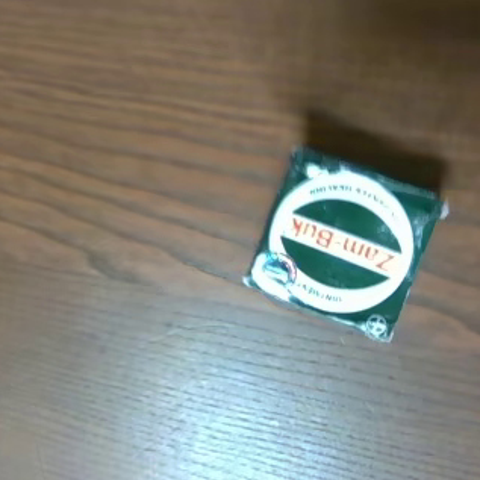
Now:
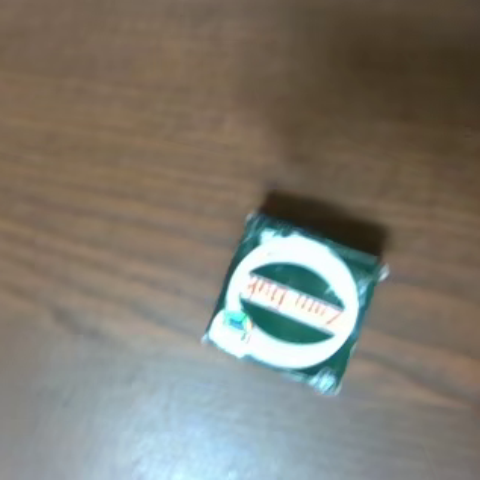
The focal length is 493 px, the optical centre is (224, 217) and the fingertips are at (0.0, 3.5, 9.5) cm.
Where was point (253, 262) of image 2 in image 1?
[298, 201]
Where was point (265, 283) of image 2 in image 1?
[311, 224]
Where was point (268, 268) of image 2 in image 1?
[314, 207]
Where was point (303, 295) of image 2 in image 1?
[353, 236]
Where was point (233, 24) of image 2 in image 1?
out of view
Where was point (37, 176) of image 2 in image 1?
[67, 114]
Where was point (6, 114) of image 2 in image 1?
[33, 49]
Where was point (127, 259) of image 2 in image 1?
[164, 200]
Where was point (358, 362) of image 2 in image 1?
[412, 308]
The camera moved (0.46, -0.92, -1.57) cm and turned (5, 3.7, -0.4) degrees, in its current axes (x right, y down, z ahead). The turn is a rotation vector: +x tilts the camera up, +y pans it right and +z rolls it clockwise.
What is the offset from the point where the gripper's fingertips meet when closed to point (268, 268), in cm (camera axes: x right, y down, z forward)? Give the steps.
Same point in image 1: (314, 207)
Lens distortion: small
With the camera's turn undone = (314, 207) rotated by (-5, -3.7, 0.4) degrees = (281, 250)
Disparity in y = 250 - 268 = -18 px
Pixels from centre = 250 - 217 = 33 px
Depth = (focal length · move down - pixels from centre · move ahead) / disparity = (493 · (-0.92) - 33 · (-1.57)) / (-18) = (-453.56 - (-51.81)) / (-18) = -401.75 / (-18) = 22.3 cm
Right of the camera = (x - centre x) · depth / focal length = (268 - 224) · 22.3 / 493 = 2.0 cm
Down from the camera = (y - centre y) · depth / focal length = (268 - 217) · 22.3 / 493 = 2.3 cm
From the fingertips = (right, down, depth) - fingertips = (2.0, 2.3, 22.3) - (0.0, 3.5, 9.5) = (2.0, -1.2, 12.8) cm
Between the fingers? no
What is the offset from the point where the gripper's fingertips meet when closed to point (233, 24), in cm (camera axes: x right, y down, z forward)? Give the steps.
Same point in image 1: out of view, so can't triangulate
Estimated depth ≈ 24.9 cm
Right of the camera = (x - centre x) · depth / focal length = (233 - 224) · 24.9 / 493 = 0.5 cm
Down from the camera = (y - centre y) · depth / focal length = (24 - 217) · 24.9 / 493 = -9.7 cm
From the fingertips = (right, down, depth) - fingertips = (0.5, -9.7, 24.9) - (0.0, 3.5, 9.5) = (0.5, -13.2, 15.4) cm
Between the fingers? no
